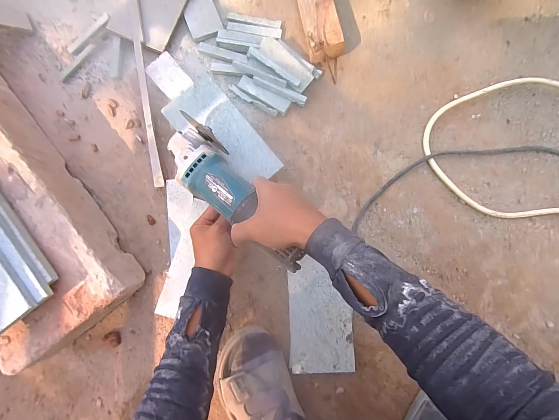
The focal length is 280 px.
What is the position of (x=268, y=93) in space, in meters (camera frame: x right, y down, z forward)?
(-0.020, -0.207, 0.493)

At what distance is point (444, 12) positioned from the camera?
1.673 ft

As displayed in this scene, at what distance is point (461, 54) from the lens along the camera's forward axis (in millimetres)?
502

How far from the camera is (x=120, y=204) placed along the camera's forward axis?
0.50 meters

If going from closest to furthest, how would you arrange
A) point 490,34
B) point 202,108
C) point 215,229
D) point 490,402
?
point 490,402
point 215,229
point 202,108
point 490,34

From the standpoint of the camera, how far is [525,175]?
19.06 inches

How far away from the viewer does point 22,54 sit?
526 millimetres

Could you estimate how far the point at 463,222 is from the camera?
0.48 m

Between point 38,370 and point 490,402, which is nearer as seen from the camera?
point 490,402

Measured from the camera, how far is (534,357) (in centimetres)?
46.4

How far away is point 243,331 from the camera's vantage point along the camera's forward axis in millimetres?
457

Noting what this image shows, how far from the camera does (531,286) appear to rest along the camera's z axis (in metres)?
0.47

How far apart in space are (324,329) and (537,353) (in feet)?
1.17

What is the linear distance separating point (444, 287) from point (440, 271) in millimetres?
28

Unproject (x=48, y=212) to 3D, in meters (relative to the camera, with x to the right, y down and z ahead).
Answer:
(-0.333, 0.004, 0.401)

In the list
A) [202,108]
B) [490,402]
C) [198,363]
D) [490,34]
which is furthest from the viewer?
[490,34]

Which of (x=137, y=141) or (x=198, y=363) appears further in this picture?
(x=137, y=141)

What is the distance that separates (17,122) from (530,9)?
911 mm

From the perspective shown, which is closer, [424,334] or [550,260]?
[424,334]

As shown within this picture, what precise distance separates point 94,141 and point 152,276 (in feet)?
0.88

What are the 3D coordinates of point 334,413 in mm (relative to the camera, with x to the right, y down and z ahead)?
(93, 343, 469)

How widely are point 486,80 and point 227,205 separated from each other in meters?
0.51

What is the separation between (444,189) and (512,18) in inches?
13.26
